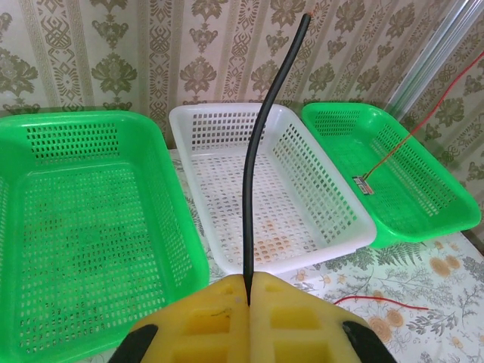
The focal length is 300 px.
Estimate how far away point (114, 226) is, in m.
0.467
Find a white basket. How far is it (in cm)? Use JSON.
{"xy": [311, 221], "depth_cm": 55.7}
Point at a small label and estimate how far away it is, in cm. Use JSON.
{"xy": [368, 189], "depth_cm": 66.9}
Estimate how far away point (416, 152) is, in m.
0.668
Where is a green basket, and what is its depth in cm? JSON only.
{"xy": [419, 203], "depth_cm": 66.4}
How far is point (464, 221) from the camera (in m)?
0.545
